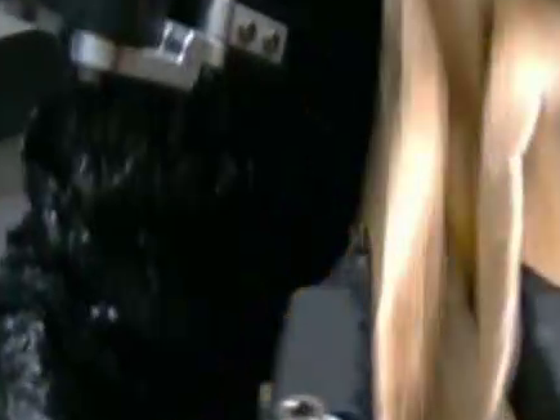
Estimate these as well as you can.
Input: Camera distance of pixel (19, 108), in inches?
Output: 24.3 in
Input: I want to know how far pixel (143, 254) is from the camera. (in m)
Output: 0.204 m
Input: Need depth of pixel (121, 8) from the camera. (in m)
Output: 0.166 m
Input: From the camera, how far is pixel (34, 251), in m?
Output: 0.182 m
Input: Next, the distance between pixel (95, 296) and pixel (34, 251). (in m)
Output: 0.019 m
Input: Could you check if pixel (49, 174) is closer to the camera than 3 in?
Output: nope
